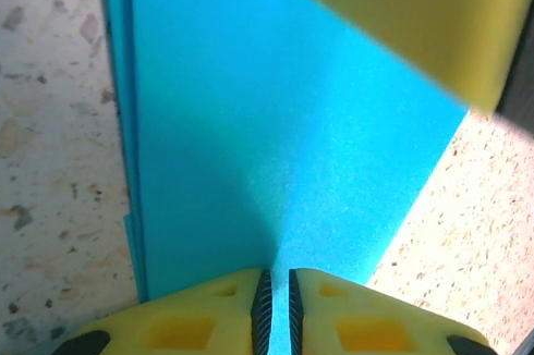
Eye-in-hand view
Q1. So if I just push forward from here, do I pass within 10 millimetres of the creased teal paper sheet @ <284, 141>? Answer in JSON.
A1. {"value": false}

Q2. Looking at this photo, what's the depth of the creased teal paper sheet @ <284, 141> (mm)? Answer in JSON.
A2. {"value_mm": 86}

